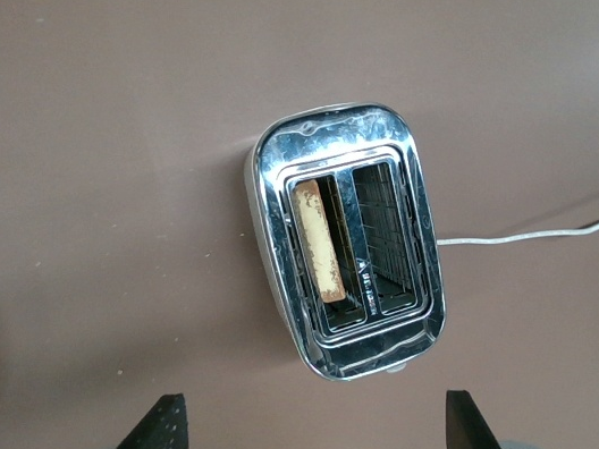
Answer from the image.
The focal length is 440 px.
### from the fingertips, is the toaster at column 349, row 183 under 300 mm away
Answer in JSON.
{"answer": true}

